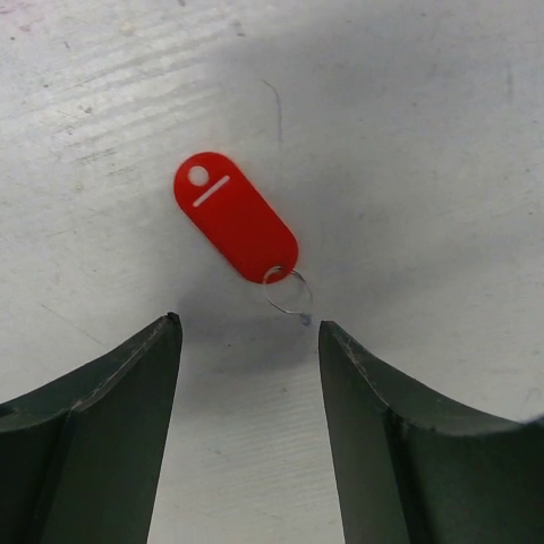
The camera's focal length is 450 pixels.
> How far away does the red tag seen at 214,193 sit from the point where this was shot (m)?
0.140 metres
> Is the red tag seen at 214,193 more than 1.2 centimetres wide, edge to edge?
Yes
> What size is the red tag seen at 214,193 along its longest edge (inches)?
1.9 inches
